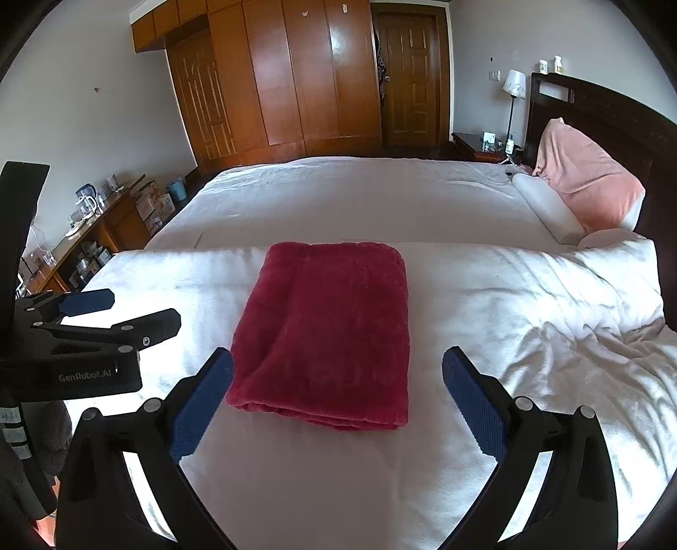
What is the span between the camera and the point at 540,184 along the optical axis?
929 millimetres

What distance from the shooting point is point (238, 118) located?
7.050 ft

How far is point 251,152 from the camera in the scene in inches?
95.92

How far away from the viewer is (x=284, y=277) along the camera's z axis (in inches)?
16.15

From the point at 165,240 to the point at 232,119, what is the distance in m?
1.922

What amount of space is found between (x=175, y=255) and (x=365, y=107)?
2.140 metres

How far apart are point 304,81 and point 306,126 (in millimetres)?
461

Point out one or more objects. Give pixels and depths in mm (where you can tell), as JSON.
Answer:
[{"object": "bed", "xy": [529, 339]}, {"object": "red fleece pants", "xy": [330, 330], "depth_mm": 369}]

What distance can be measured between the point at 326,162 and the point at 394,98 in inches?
76.39

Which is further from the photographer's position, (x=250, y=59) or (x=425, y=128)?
(x=425, y=128)

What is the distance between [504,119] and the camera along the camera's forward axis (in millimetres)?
1373

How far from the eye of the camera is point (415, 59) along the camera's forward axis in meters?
2.093

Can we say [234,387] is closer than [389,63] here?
Yes

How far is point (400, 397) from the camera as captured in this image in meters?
0.318

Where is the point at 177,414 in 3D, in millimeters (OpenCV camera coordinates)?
(-55, 47, 68)

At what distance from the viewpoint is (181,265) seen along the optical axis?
0.595 m

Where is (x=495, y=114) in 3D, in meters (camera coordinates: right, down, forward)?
(1.223, -1.262, 1.487)

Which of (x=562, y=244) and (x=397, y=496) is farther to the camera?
(x=562, y=244)
